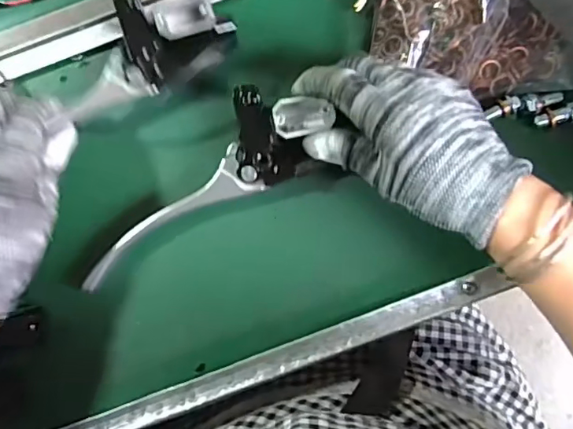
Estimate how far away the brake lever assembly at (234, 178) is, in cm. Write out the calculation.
Endpoints: (81, 287), (315, 162)
Actual size ≈ 18.1 cm
Apparent size = √((315 - 81)² + (287 - 162)²) = 265 px
Focal length ≈ 530 px
Distance = focal length × actual size / apparent size = 530 × 18.1 / 265 = 36.2 cm
